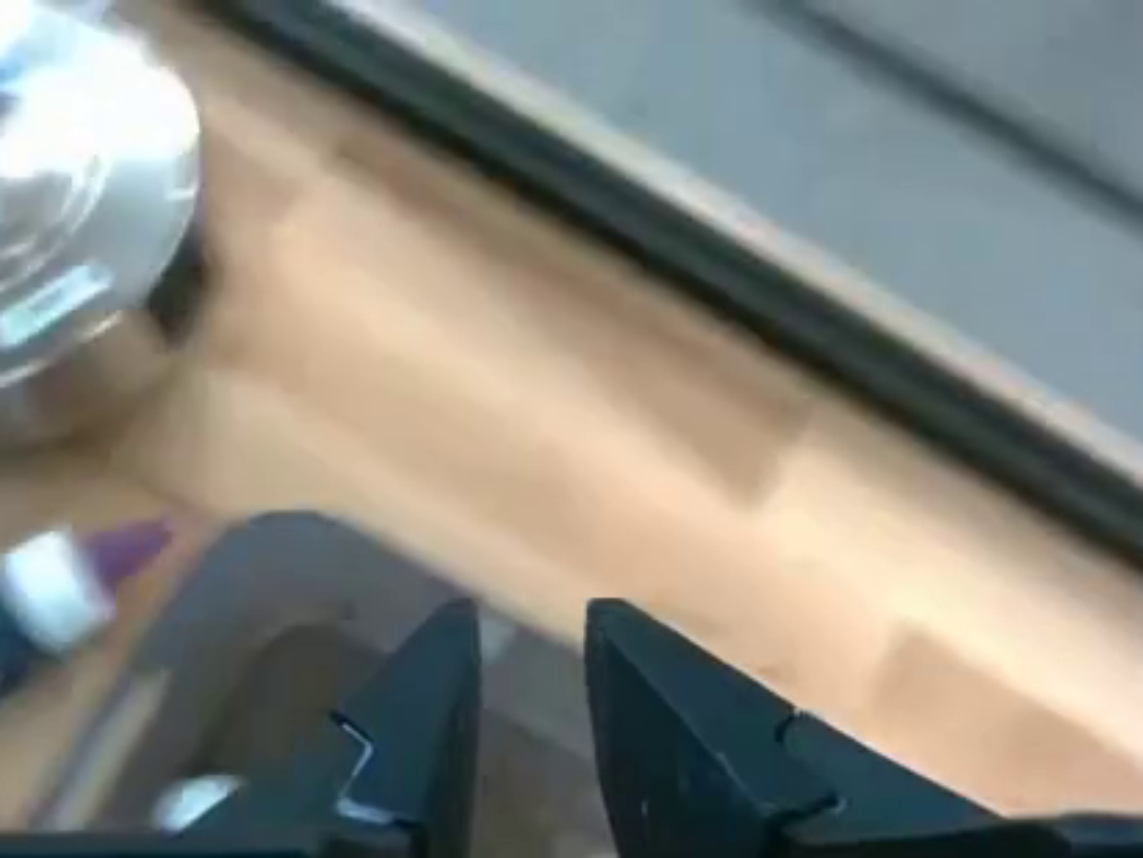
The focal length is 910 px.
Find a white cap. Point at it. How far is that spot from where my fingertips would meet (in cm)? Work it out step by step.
Where the fingertips would meet: pixel (553, 648), depth ≈ 10.9 cm
White cap: pixel (42, 571), depth ≈ 22.4 cm
Forward = object depth − fingertip depth = 22.4 − 10.9 = 11.5 cm
Right of the fingertips ≈ -11.6 cm
Down from the fingertips ≈ 0.1 cm
Total distance = √(forward² + right² + down²) = √(11.5² + (-11.6)² + 0.1²) = 16.3 cm
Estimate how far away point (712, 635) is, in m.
0.261
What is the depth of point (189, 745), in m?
0.232
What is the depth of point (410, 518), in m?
0.255
